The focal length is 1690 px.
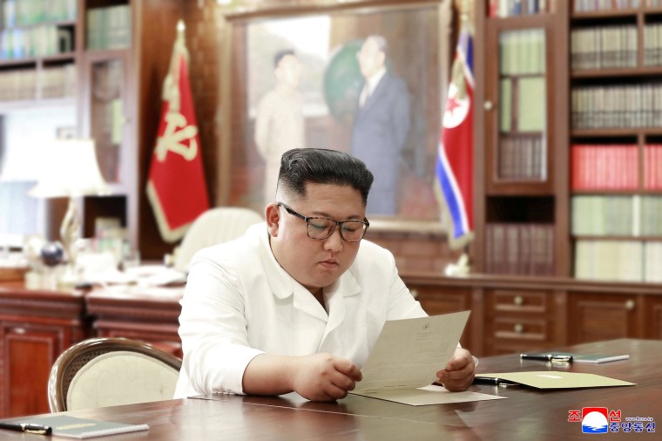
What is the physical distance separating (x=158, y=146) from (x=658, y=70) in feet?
12.7

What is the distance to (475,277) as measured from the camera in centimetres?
851

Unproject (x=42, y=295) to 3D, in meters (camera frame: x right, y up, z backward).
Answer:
(-1.28, -0.33, -7.51)

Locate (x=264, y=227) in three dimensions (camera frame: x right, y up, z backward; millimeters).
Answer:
(-155, -15, -3929)

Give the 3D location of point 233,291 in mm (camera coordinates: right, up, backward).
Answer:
(-207, -150, -3577)

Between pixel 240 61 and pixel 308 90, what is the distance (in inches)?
24.0

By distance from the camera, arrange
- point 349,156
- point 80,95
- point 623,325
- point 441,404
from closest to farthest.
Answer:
point 441,404 < point 349,156 < point 623,325 < point 80,95

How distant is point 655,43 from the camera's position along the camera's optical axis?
831cm

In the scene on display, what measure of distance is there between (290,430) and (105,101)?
878 cm

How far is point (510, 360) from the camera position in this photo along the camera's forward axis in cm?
419

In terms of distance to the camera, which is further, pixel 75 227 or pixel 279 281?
pixel 75 227

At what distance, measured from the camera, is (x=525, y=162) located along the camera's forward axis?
345 inches

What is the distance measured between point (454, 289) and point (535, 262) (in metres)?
0.45

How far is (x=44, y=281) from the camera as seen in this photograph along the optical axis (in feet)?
27.8

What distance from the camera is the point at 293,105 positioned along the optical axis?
10722 mm

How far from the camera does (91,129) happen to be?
11173mm

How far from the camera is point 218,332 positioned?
3405 millimetres

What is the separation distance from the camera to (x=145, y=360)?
4042 mm

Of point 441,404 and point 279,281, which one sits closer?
point 441,404

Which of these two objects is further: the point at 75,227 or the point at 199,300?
the point at 75,227

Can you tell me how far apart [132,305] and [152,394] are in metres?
3.10

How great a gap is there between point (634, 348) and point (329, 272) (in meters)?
1.40

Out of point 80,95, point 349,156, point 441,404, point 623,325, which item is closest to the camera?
point 441,404
